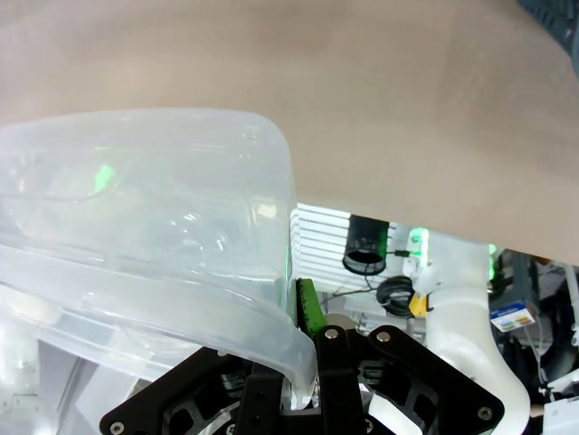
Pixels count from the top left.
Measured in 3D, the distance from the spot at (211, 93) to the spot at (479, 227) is 35.8 centimeters.
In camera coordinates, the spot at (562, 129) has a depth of 23.7 centimeters.
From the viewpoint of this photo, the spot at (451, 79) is 24.6 centimeters away.
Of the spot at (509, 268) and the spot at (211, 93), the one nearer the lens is the spot at (211, 93).
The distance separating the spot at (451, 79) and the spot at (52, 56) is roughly 46.2 centimeters.
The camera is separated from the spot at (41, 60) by 30.9 centimeters.
